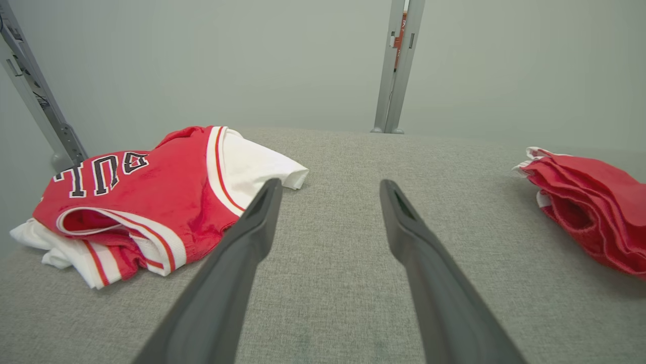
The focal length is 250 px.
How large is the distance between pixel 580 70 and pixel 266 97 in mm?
877

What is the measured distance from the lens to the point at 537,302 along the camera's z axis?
179 millimetres

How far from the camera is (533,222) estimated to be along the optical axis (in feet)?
0.799

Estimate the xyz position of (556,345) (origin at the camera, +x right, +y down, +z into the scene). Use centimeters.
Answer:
(15.8, 11.7, 15.6)

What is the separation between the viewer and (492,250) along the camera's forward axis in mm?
216

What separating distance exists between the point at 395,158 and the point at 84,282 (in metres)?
0.349

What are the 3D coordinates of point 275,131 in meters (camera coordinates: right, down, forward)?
(-0.082, -0.074, 0.430)

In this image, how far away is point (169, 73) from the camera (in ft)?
2.199

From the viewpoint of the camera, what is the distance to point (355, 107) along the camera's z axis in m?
0.722

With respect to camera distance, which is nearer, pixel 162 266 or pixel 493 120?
pixel 162 266

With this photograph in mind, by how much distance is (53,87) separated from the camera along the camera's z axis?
27.01 inches

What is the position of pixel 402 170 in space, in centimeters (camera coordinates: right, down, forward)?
(10.1, -0.4, 31.6)

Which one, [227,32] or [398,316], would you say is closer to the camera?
[398,316]

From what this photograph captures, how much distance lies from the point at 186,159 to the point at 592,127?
1.111 m

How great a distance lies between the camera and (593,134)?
0.748 metres

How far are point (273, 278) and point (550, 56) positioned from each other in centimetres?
87.2

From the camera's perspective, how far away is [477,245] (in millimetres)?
220

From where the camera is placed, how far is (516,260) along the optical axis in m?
0.208

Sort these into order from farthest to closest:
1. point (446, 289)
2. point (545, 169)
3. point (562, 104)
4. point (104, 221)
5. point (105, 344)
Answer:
point (562, 104) > point (545, 169) > point (104, 221) > point (105, 344) > point (446, 289)

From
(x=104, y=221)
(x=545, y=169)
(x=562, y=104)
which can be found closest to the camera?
(x=104, y=221)

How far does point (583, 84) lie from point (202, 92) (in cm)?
108.5

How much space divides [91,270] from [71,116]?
34.26 inches

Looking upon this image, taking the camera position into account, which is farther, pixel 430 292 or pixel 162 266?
pixel 162 266
